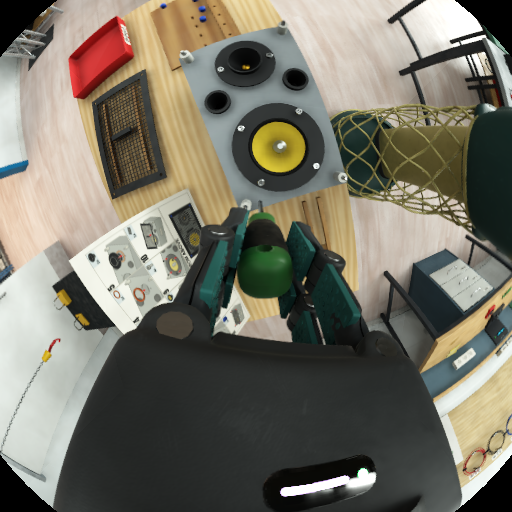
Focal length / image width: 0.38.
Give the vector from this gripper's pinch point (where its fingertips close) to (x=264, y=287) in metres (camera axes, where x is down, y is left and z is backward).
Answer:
(0.015, 0.000, 0.025)

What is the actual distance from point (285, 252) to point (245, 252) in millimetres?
22

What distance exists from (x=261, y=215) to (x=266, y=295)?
0.295ft

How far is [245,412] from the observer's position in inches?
0.92

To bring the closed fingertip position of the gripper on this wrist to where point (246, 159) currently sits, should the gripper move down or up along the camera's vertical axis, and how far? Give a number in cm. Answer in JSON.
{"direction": "up", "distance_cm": 14.8}

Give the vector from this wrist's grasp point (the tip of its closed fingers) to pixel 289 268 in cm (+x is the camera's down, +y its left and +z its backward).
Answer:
(0.5, -1.3, 2.6)

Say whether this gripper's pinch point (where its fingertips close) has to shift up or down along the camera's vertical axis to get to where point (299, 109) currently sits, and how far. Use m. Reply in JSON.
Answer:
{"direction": "up", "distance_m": 0.216}

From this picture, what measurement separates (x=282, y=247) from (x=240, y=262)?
0.026 m

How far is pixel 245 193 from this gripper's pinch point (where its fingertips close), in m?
0.205

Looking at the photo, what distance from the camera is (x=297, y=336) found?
0.096m

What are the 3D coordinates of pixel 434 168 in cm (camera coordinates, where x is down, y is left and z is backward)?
(-34.5, -70.3, -48.4)

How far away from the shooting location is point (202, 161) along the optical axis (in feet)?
1.291

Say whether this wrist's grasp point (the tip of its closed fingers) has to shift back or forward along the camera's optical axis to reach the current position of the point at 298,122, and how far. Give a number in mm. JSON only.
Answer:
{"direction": "forward", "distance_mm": 113}

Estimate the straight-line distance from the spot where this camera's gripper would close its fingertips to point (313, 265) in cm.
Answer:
4.2

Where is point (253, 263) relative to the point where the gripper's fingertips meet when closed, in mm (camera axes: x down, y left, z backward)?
(2, 6, 29)

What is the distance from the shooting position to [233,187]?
300 millimetres

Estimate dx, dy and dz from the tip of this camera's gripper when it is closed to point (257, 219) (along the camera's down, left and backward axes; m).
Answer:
(-0.033, 0.004, -0.035)

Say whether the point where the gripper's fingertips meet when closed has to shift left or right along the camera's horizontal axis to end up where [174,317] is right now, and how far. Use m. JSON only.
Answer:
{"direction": "left", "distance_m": 0.023}

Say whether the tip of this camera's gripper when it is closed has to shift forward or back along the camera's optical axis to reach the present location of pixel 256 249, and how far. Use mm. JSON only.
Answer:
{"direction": "back", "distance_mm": 23}

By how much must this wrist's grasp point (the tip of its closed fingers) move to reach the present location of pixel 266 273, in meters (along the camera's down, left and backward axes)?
(0.007, 0.000, 0.030)
